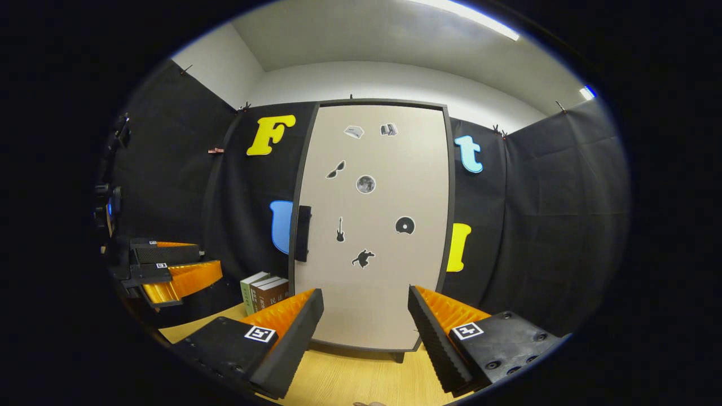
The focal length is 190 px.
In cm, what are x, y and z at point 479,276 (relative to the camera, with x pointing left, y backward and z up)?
(-66.4, -79.6, -43.9)

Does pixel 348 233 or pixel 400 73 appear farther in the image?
pixel 400 73

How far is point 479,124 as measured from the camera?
0.939 meters

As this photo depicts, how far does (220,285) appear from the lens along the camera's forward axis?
0.800 m

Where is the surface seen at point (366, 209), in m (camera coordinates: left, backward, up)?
(-0.009, -0.380, -0.004)

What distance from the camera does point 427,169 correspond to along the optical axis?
0.373 metres

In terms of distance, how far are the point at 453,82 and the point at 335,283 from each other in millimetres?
1727

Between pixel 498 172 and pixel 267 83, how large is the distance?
178.1cm

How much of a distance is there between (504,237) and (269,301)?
1.128 metres

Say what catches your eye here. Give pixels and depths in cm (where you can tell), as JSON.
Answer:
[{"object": "counter", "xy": [350, 378]}, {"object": "handle", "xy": [302, 233], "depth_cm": 38.4}]

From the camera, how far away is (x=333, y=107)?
0.414 m

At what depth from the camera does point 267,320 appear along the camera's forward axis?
7.5 cm

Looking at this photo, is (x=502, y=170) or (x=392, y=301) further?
(x=502, y=170)

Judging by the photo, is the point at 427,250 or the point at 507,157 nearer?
the point at 427,250

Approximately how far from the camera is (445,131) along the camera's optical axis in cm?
37.7

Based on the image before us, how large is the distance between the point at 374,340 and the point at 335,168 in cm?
50.1

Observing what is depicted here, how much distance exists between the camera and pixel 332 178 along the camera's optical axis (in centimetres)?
39.4

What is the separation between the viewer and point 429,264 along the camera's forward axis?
1.142 feet
